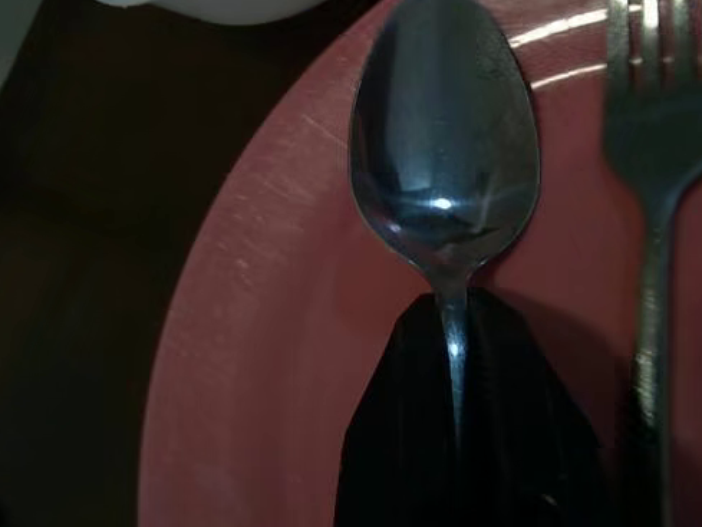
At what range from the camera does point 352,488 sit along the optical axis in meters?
0.069

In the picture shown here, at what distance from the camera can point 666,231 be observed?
87 millimetres

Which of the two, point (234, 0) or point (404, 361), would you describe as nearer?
point (404, 361)

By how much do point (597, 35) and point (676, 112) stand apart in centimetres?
2.3

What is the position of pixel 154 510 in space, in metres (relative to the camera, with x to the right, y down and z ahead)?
(-0.042, 0.053, 0.130)

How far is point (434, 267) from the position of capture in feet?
0.349

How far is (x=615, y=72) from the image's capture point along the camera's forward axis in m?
0.097

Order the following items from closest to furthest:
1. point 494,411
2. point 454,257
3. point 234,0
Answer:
1. point 494,411
2. point 454,257
3. point 234,0

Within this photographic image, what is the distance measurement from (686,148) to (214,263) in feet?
0.350

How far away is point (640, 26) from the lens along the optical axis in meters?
0.095

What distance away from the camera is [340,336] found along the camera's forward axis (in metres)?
0.131

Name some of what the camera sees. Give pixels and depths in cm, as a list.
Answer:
- steel spoon (442,141): 10.8 cm
- steel fork (669,96): 9.1 cm

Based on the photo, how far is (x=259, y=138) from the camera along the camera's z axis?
13.8cm

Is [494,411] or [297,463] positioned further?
[297,463]

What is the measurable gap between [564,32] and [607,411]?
69 millimetres

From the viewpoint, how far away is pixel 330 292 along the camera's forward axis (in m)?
0.130

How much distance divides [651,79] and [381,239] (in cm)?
5.6

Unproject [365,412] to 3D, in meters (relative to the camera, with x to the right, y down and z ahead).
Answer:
(0.002, 0.020, 0.079)
